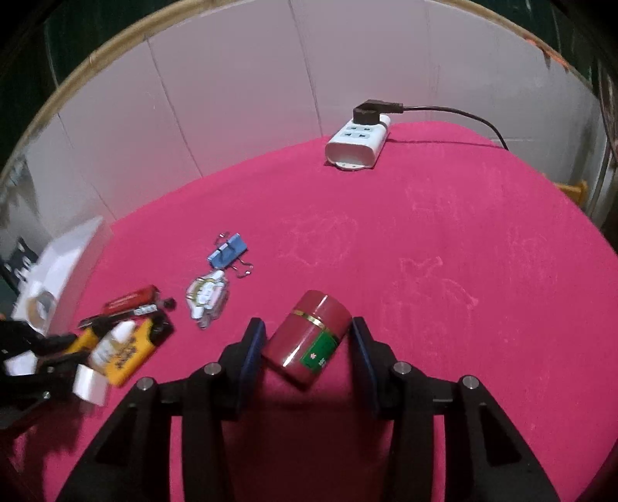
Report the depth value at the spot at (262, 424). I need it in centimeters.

9.8 cm

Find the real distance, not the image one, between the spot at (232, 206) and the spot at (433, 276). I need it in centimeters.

20.4 cm

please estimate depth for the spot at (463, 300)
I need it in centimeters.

11.4 cm

